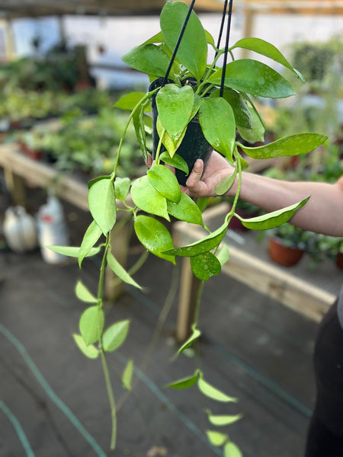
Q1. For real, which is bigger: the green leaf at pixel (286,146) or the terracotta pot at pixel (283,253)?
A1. I think the green leaf.

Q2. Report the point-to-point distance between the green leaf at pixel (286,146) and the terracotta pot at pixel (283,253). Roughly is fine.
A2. Close to 1.0m.

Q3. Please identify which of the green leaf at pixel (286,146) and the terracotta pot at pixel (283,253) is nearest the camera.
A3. The green leaf is closer to the camera.

